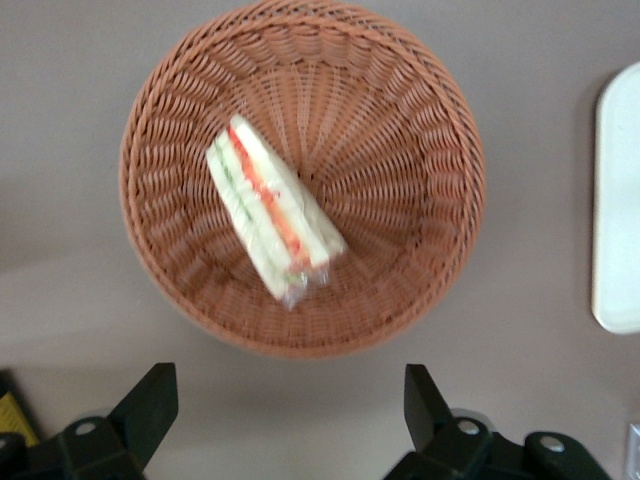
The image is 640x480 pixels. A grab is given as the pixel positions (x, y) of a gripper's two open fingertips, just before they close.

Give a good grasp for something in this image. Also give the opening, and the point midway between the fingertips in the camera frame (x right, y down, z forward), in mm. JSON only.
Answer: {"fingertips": [[245, 266], [321, 198]], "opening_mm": 75, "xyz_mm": [-29, -8, 275]}

